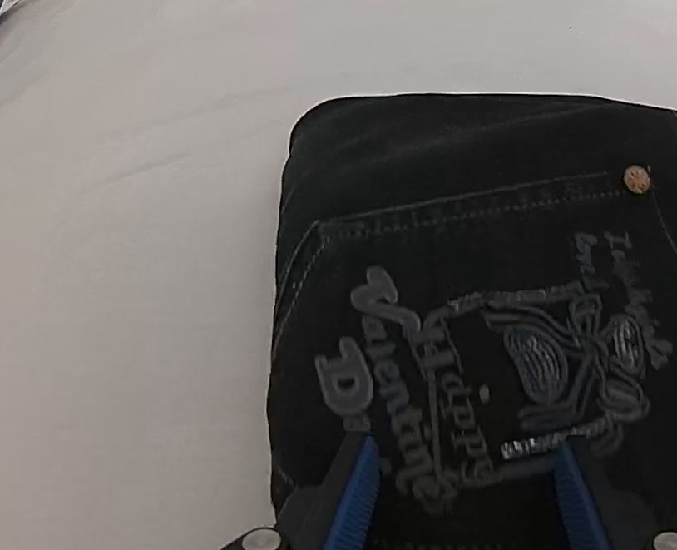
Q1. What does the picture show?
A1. A robot gripper with blue-padded fingers is positioned over a folded dark garment on a pale fabric surface.

Q2. The bed at (131,154) is how far from the camera?
A2. 29.5 cm

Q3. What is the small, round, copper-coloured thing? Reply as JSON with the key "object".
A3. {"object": "metal rivet"}

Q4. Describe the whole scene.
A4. A folded dark garment, apparently jeans, lies on a pale, slightly creased fabric surface. Its pocket has a metal rivet and decorative lettering and embroidery, including the word "Valentine". Two gripper fingers with blue pads reach in from the bottom edge.

